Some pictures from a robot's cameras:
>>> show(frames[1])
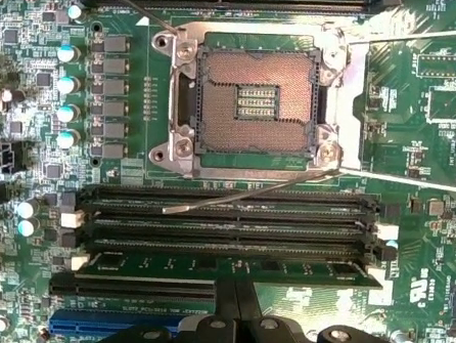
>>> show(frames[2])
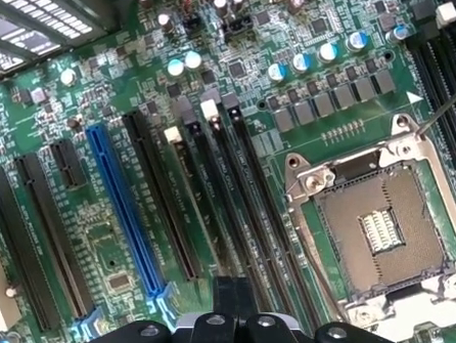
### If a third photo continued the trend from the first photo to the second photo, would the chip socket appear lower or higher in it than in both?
Lower.

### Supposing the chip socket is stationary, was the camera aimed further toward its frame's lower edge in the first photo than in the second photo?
Yes.

